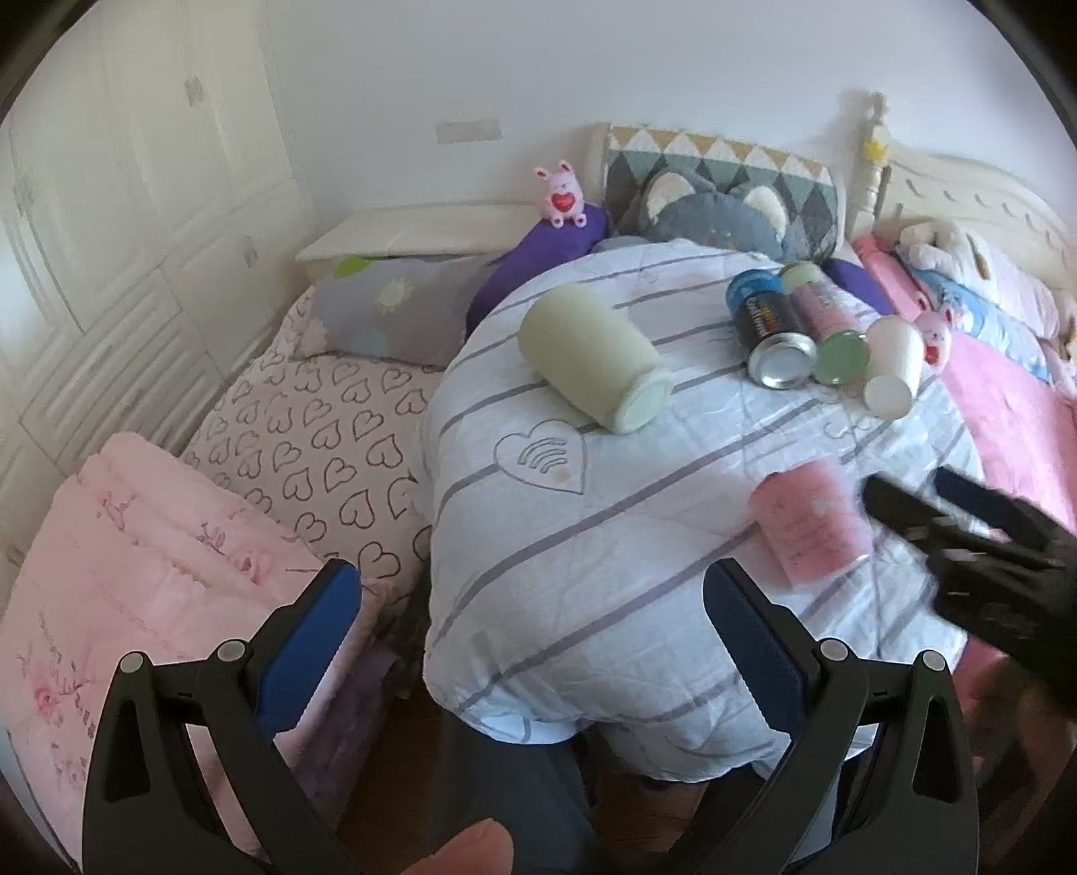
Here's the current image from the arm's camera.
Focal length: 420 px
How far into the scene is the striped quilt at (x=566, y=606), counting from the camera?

22 cm

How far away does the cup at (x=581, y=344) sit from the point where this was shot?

27 cm

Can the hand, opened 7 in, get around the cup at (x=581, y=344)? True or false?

True

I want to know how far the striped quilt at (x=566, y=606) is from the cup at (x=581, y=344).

17 cm

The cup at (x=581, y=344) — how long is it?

12 cm

